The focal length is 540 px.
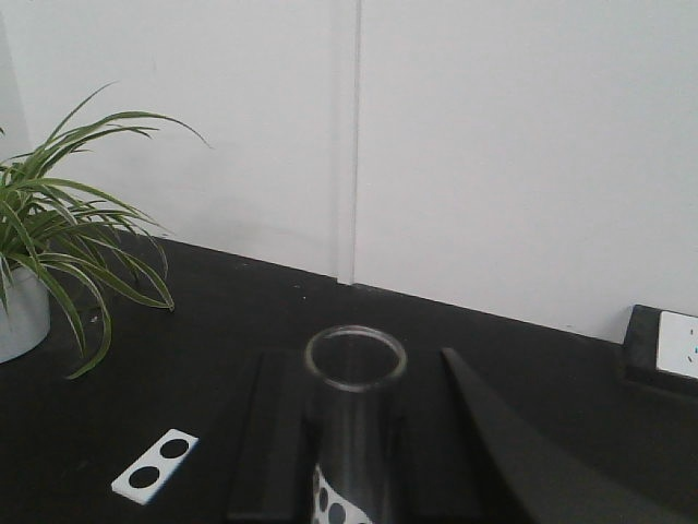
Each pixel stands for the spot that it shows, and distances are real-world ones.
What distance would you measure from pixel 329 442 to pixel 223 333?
0.717m

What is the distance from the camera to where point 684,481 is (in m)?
0.556

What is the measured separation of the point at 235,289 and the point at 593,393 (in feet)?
1.805

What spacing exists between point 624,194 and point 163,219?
0.804 m

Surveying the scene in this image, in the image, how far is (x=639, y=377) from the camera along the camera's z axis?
69.1cm

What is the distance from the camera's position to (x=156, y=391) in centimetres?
66.2

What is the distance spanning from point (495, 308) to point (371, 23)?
46.0 cm

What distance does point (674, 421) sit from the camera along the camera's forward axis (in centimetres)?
63.4

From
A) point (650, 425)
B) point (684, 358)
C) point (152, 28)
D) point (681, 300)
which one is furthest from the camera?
point (152, 28)

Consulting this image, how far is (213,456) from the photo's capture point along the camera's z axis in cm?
8.0

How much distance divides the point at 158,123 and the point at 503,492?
3.298 ft

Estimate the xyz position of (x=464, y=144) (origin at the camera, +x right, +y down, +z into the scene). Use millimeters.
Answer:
(164, -142, 763)

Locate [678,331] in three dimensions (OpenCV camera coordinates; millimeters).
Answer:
(425, 111, 698)

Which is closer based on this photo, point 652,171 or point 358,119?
point 652,171

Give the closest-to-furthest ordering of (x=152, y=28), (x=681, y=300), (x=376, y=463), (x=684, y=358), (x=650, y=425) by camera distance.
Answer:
(x=376, y=463) < (x=650, y=425) < (x=684, y=358) < (x=681, y=300) < (x=152, y=28)

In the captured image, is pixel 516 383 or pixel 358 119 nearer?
pixel 516 383

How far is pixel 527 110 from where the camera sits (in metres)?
0.713

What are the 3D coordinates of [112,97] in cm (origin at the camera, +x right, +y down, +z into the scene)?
(-43.0, -27.0, 99.5)

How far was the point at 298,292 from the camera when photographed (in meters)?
0.891

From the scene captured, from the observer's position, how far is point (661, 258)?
28.05 inches

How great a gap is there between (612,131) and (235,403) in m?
0.705

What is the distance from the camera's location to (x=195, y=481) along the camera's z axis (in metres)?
0.074

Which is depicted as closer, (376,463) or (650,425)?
(376,463)
